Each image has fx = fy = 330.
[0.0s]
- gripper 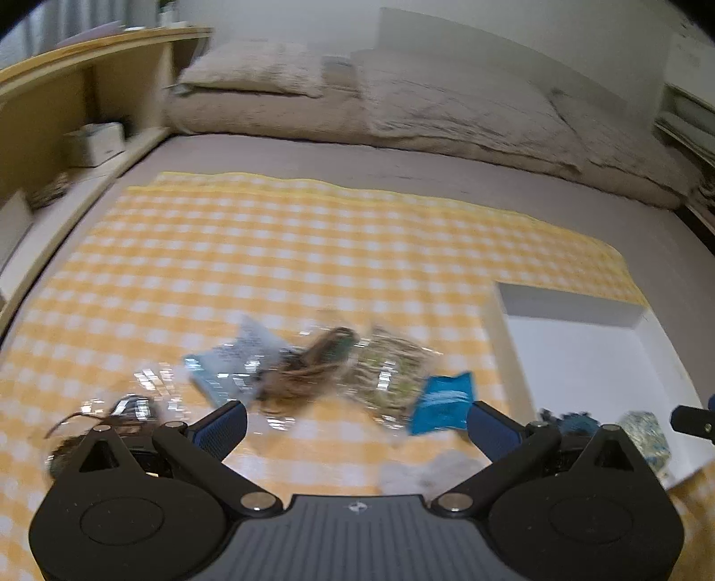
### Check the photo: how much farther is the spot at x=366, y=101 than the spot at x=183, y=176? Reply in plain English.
The depth of the spot at x=366, y=101 minus the depth of the spot at x=183, y=176 comes out to 19.7 centimetres.

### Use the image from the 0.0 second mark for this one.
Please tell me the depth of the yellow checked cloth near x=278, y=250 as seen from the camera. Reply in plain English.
From where the picture was taken, the yellow checked cloth near x=278, y=250 is about 41.3 centimetres away.

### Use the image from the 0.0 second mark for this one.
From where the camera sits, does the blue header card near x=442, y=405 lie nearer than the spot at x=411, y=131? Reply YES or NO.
YES

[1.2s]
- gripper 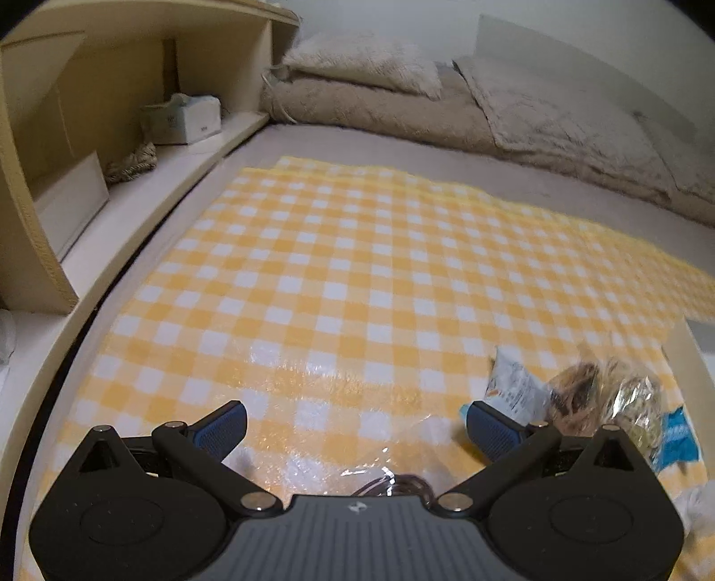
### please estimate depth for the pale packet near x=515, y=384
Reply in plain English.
In this image, the depth of the pale packet near x=515, y=384 is roughly 19.6 centimetres.

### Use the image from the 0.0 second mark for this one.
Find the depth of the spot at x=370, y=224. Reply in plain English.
The spot at x=370, y=224 is at a depth of 48.4 centimetres.

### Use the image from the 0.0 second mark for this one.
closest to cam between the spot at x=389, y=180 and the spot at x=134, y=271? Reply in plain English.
Looking at the spot at x=389, y=180 and the spot at x=134, y=271, what sits nearer the lens is the spot at x=134, y=271.

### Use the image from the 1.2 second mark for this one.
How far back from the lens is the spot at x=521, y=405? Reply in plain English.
Relative to the camera, the spot at x=521, y=405 sits at a depth of 18.8 centimetres.

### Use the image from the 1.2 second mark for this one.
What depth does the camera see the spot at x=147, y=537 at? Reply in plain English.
The distance between the lens and the spot at x=147, y=537 is 4.2 centimetres.

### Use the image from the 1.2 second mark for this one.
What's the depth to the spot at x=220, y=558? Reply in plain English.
The estimated depth of the spot at x=220, y=558 from the camera is 4.3 centimetres.

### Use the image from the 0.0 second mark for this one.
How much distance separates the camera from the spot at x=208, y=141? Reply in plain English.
The picture puts the spot at x=208, y=141 at a depth of 64.0 centimetres.

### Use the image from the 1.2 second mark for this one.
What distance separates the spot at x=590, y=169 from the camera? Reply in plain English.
The picture puts the spot at x=590, y=169 at a depth of 63.8 centimetres.

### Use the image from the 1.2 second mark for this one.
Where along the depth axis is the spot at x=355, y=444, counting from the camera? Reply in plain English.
Measured from the camera, the spot at x=355, y=444 is 18.5 centimetres away.

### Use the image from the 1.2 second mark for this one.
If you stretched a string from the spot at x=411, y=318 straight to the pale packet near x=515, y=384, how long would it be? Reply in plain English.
From the spot at x=411, y=318 to the pale packet near x=515, y=384 it is 10.1 centimetres.

